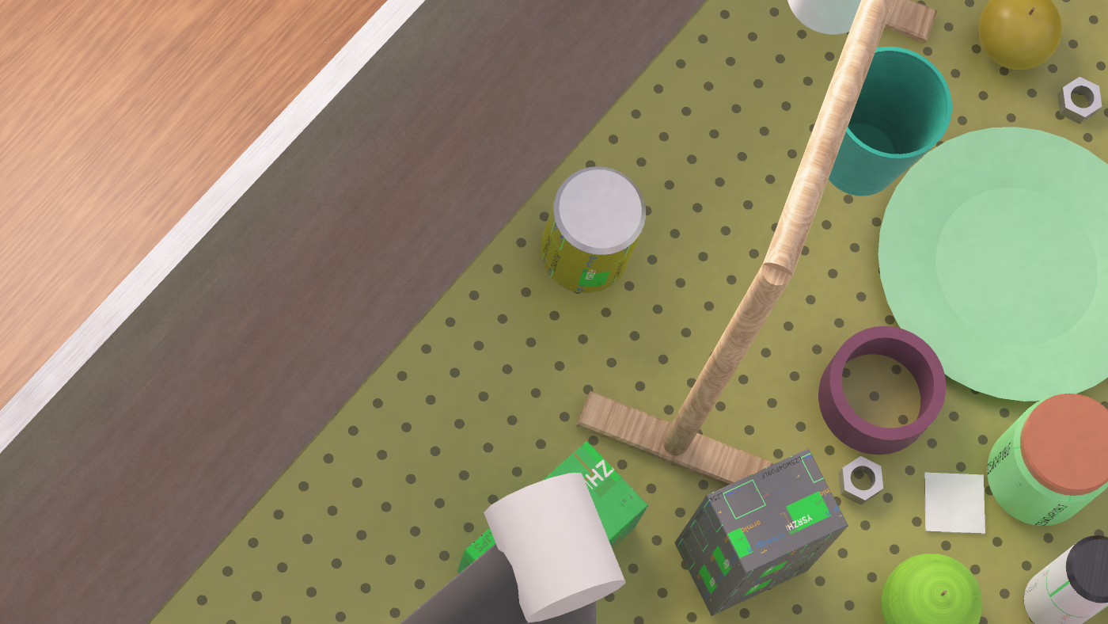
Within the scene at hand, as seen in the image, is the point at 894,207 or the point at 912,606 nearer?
the point at 912,606

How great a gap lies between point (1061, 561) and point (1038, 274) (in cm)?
29.1

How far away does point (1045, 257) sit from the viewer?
2464 mm

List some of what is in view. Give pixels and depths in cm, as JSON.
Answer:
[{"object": "can", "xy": [592, 229], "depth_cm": 231.5}, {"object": "box", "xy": [760, 531], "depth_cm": 220.0}]

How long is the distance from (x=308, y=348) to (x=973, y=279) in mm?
620

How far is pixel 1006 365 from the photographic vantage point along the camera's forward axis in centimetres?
242.5

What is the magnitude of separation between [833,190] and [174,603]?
64.9 centimetres

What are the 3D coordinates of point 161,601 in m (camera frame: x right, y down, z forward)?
(-0.397, 0.292, 2.962)

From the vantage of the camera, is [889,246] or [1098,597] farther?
[889,246]

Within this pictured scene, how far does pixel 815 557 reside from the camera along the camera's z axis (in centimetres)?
230.0

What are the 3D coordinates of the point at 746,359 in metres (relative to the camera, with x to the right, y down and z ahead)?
(0.159, 0.039, 2.414)

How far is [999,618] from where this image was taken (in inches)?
93.39

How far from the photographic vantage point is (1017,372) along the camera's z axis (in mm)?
2424

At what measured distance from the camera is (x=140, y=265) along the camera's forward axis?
2022mm

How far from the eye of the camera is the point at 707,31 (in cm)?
249.6

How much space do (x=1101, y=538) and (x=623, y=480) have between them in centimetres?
37.2

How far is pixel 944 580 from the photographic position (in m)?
2.301
